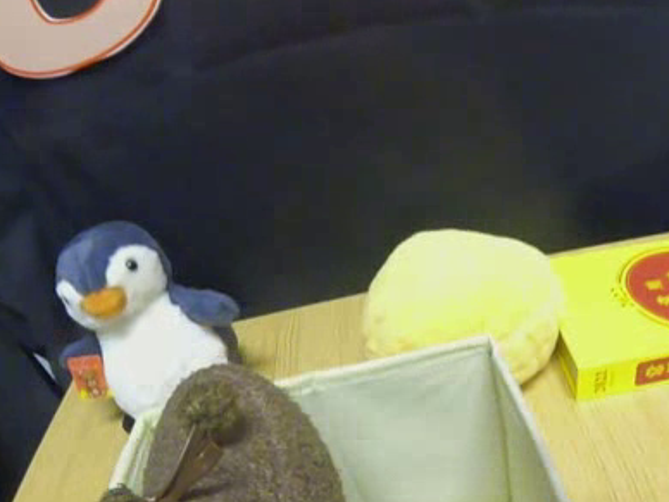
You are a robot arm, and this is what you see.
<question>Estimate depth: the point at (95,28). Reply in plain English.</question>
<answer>The z-distance from the camera to the point at (95,28) is 58.3 centimeters.</answer>
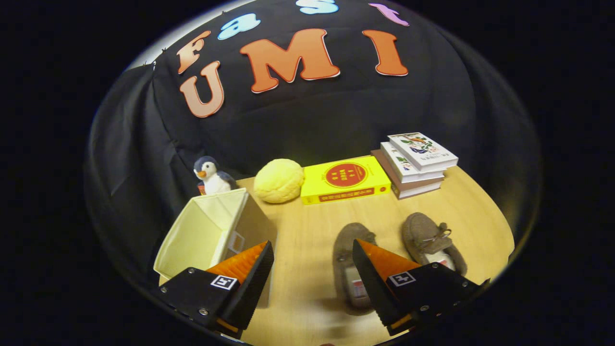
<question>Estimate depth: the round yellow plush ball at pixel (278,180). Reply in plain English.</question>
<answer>The z-distance from the camera to the round yellow plush ball at pixel (278,180) is 44.1 centimeters.</answer>
